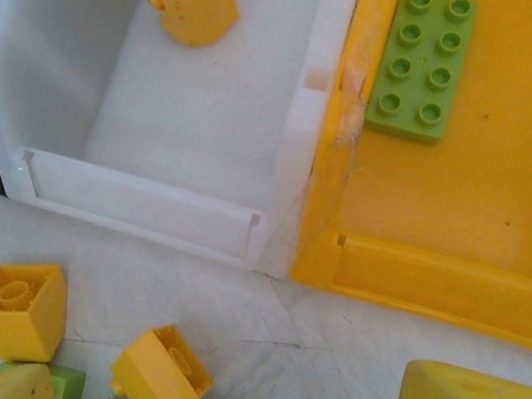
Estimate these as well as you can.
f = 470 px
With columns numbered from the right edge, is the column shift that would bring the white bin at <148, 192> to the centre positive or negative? Negative.
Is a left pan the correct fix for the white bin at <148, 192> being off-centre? Yes.
